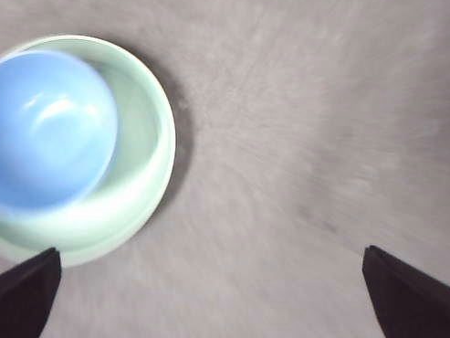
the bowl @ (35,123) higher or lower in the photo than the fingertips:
Higher.
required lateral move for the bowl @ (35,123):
Left.
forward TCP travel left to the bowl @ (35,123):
25 cm.
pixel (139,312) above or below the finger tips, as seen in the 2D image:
Below.
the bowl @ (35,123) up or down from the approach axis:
Down.
